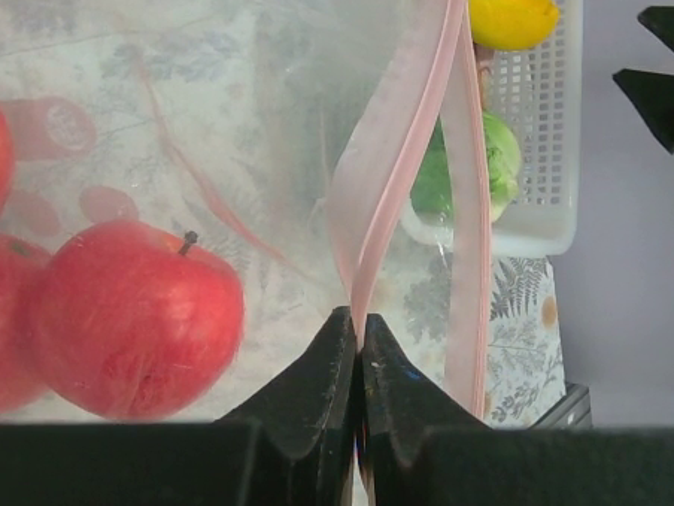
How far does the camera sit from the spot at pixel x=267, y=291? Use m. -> 0.439m
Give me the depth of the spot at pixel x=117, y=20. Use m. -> 0.360m
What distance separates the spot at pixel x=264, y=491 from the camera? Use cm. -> 3.8cm
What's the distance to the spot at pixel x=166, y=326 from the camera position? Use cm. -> 20.0cm
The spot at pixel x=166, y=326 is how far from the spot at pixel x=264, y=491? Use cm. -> 17.1cm
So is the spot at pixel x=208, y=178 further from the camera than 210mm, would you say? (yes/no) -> yes
